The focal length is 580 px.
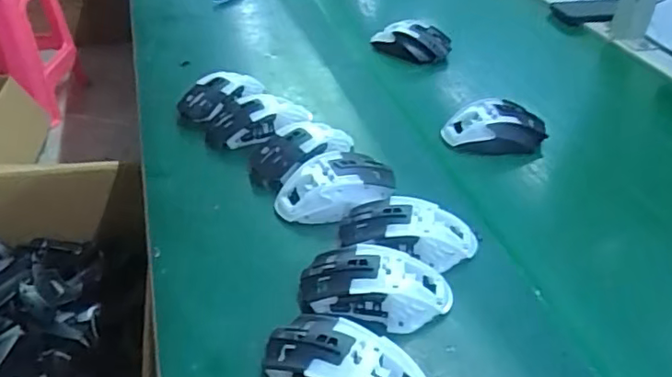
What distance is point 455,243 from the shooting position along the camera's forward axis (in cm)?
49.1

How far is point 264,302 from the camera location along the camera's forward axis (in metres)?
0.468

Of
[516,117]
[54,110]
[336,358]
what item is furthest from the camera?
[54,110]

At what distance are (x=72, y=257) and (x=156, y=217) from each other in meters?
0.282

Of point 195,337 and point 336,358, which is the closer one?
point 336,358

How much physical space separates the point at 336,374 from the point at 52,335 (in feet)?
1.363

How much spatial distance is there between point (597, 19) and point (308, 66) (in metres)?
0.487

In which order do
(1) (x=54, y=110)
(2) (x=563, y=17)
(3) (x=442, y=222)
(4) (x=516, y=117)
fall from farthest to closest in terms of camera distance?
(1) (x=54, y=110), (2) (x=563, y=17), (4) (x=516, y=117), (3) (x=442, y=222)

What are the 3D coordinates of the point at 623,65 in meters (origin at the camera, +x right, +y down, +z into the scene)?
(0.441, -0.188, 0.895)

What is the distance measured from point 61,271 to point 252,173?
1.033ft

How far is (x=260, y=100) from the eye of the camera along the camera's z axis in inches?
25.65

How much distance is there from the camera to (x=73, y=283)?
2.329ft

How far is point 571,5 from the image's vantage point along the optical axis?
3.192 feet

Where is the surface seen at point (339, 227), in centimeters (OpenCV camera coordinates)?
(0.3, 3.5, 52.4)

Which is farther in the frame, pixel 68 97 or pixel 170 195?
pixel 68 97

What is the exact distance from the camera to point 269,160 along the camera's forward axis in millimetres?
585

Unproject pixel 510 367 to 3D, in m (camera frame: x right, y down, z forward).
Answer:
(0.124, 0.128, 0.416)

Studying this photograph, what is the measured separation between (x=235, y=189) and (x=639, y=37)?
0.665 meters

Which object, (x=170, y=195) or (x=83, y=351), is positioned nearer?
(x=170, y=195)

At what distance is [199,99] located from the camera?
674 millimetres

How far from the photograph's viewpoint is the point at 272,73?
77.6cm

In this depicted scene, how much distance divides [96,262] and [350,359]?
1.489 feet

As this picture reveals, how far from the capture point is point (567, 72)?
94.3cm
